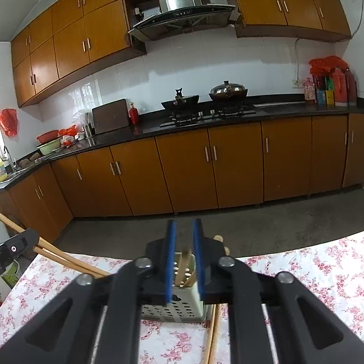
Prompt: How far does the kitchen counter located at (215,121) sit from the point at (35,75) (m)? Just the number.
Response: 1.94

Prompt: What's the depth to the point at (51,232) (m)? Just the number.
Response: 1.47

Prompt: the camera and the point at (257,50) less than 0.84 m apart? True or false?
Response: false

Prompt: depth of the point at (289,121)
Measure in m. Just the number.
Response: 1.14

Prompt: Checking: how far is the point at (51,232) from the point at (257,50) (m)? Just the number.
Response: 2.58

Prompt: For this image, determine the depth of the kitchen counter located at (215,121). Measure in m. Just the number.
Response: 1.22

